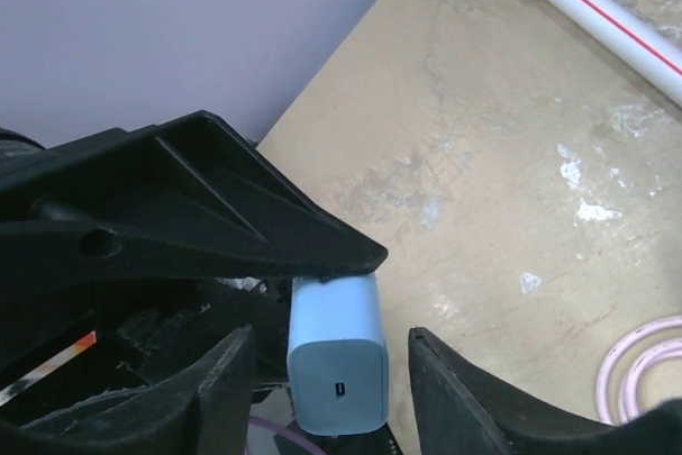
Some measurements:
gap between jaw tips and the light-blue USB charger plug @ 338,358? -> Estimated at 17 mm.
